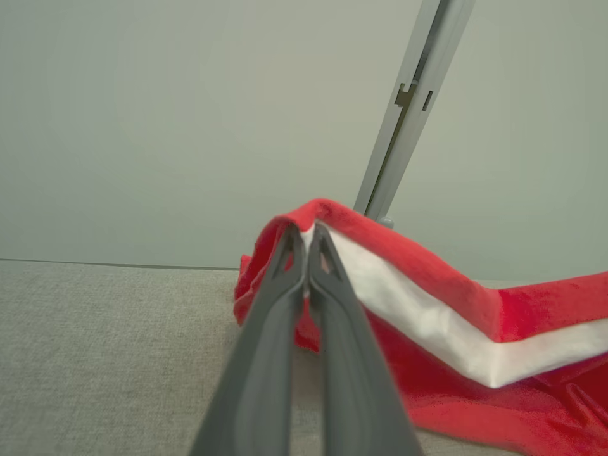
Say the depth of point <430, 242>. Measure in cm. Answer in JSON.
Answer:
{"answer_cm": 71.6}
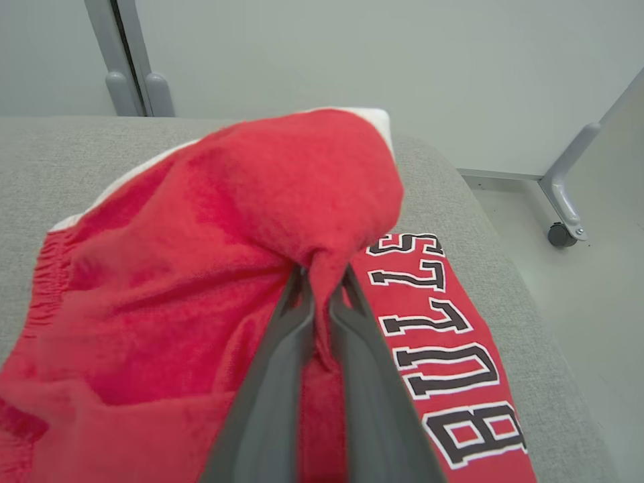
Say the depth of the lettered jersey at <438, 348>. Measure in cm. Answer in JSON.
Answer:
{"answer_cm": 18.5}
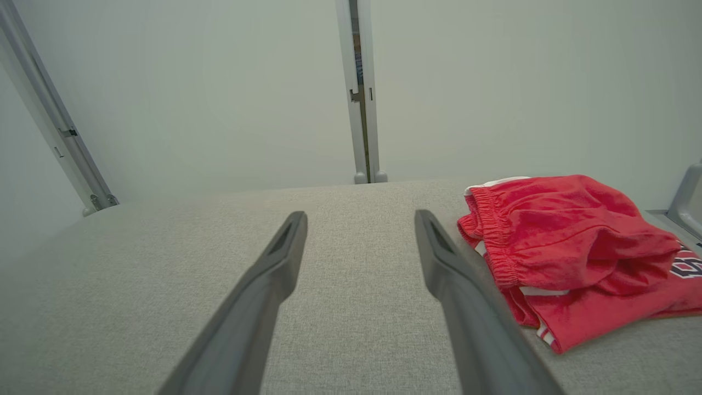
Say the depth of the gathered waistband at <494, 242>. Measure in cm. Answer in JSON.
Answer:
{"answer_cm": 25.4}
